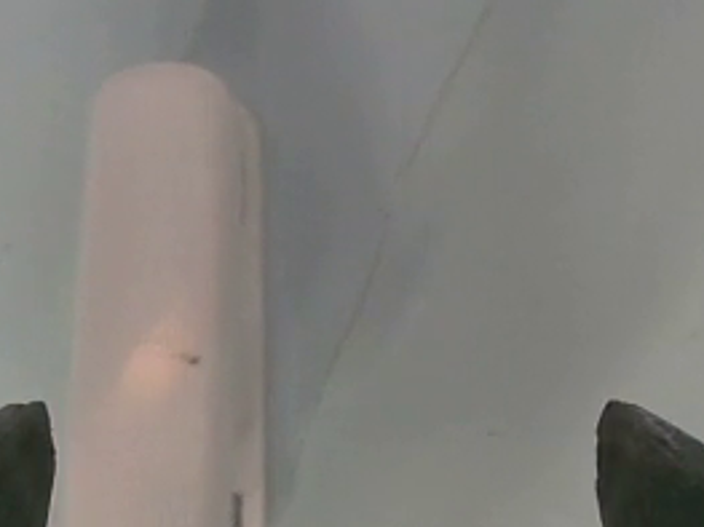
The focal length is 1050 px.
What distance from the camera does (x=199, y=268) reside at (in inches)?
7.71

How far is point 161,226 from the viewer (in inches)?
7.81

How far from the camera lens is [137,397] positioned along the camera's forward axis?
0.186 metres

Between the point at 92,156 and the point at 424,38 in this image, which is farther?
the point at 424,38

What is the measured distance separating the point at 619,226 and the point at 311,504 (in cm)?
9.1

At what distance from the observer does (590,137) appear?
0.752 feet

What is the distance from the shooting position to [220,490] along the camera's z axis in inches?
7.33

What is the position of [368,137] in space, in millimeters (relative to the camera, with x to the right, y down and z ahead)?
(3, -28, 233)

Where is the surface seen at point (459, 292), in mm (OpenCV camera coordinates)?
(23, 7, 231)

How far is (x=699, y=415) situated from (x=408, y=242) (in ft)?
0.241

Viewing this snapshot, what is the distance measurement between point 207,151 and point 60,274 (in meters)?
0.055

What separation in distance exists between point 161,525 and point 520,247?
9.9cm

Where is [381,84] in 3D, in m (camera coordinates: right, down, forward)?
(0.006, -0.039, 0.233)

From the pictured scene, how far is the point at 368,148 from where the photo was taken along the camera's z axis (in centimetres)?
23.3

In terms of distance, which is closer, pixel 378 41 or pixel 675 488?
pixel 675 488

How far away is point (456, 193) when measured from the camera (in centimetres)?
23.1

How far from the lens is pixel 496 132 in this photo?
0.231 meters

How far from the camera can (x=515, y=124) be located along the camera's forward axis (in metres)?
0.230

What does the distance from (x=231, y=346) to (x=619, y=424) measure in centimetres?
8.5

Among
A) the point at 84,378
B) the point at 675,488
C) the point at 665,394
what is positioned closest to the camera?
the point at 675,488

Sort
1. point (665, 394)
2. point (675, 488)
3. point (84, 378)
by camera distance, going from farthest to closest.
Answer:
point (665, 394), point (84, 378), point (675, 488)

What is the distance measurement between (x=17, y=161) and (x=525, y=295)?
11.9 centimetres
